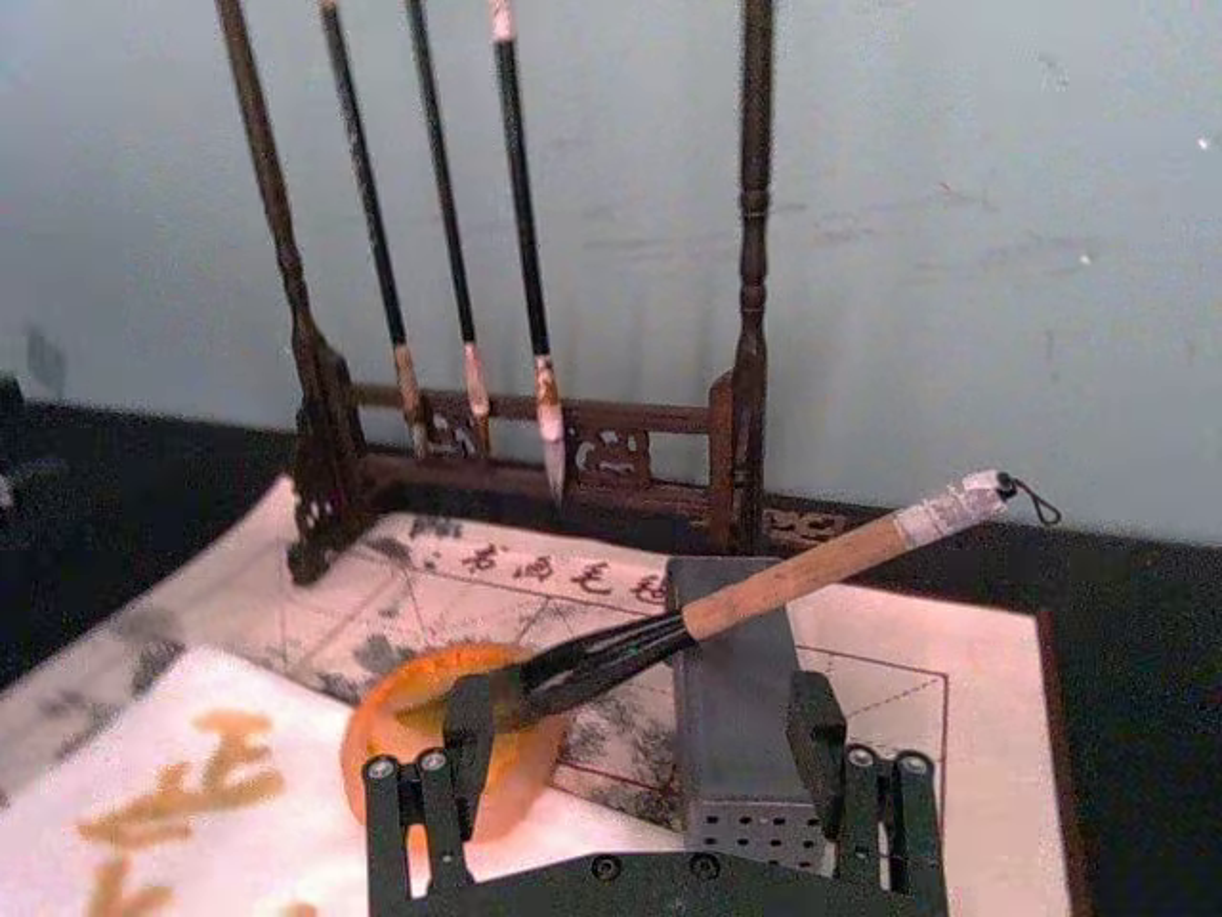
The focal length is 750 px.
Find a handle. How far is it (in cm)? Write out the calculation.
Pixel: (982, 495)
Endpoints: (687, 630), (1007, 484)
Span in the image = √((1007 − 687)² + (630 − 484)²) = 352 px
True span ≈ 11.5 cm
Distance = focal length × true span ÷ span in the image = 750 × 11.5 ÷ 352 = 24.5 cm
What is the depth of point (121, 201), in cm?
61.8
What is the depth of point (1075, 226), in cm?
37.0
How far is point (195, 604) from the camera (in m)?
0.442
